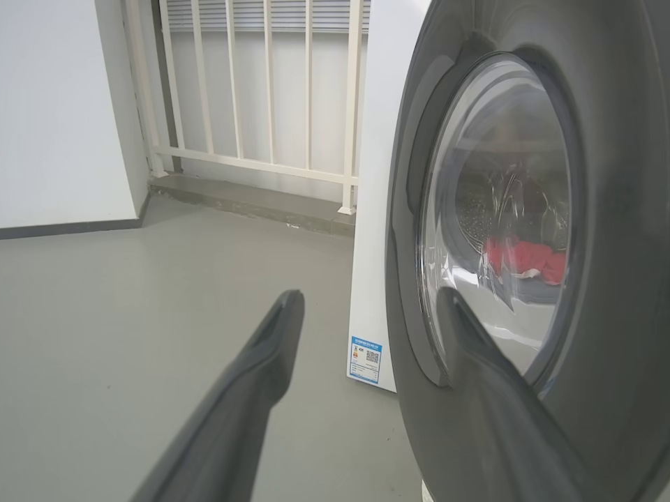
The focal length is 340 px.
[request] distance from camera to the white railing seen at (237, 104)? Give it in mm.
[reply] approx. 1601 mm
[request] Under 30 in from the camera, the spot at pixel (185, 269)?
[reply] nope
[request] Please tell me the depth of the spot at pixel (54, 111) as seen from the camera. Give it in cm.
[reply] approx. 130.6 cm
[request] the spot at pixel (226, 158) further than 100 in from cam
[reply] nope
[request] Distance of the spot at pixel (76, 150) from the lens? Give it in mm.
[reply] approx. 1378 mm
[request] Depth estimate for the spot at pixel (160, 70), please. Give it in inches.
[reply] approx. 67.4 in
